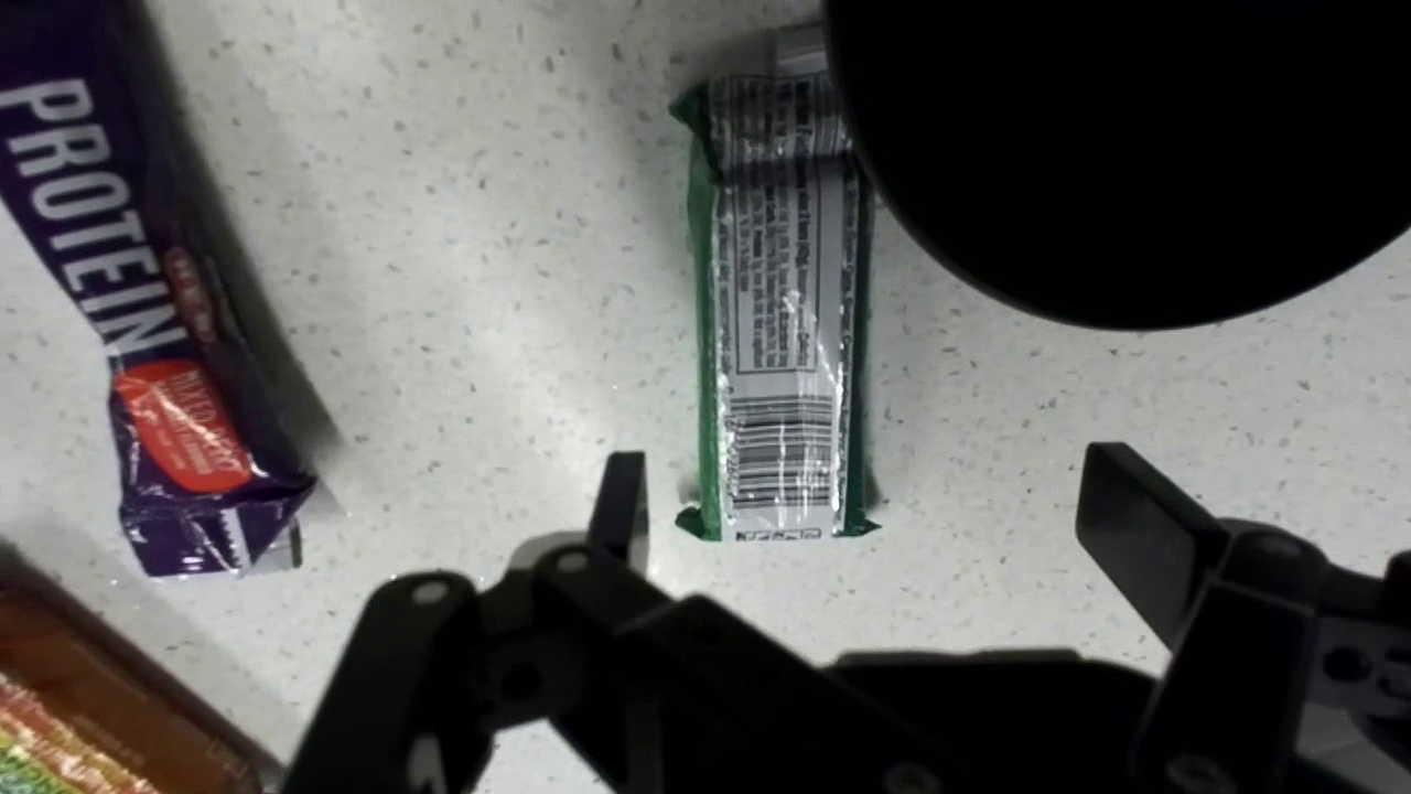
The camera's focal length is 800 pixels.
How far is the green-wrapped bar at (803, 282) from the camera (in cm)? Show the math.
Physical size ≈ 4.0 cm
Endpoints: (696, 284), (869, 281)
Apparent size = √((869 - 696)² + (284 - 281)²) = 173 px
Distance from the camera = focal length · physical size / apparent size = 800 · 4.0 / 173 = 18.5 cm
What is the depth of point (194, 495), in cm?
19.7
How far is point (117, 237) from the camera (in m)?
0.17
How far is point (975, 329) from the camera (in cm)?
21.4
